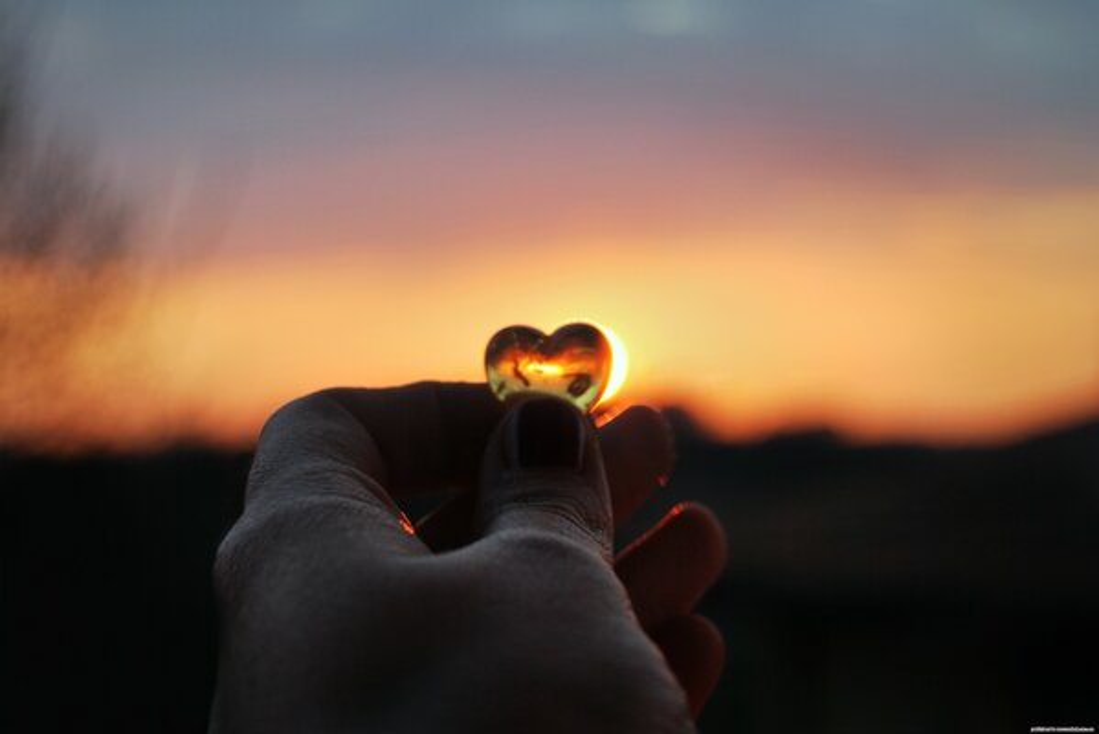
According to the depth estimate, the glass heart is 29.9 cm from the camera.
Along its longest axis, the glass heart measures 2.1 cm.
